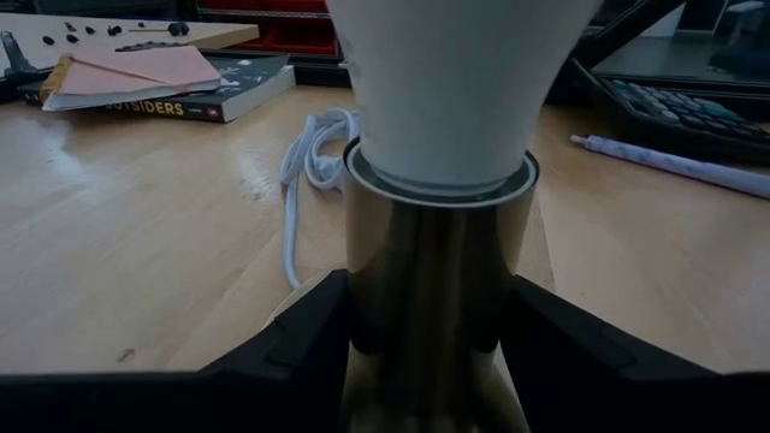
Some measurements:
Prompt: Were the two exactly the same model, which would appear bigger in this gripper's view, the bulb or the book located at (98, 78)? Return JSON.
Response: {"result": "the bulb"}

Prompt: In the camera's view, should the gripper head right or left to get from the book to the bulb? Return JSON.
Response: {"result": "right"}

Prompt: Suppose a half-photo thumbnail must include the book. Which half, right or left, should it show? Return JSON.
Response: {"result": "left"}

